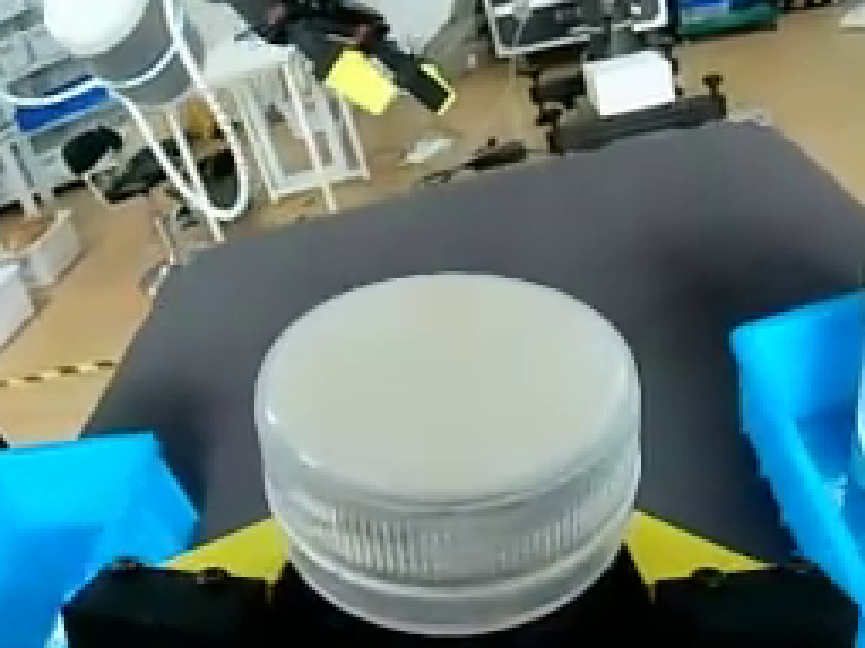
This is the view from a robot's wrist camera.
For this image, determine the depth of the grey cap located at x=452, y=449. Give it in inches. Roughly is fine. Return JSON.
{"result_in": 3}
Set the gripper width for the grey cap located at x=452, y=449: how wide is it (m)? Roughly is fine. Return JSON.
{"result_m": 0.04}
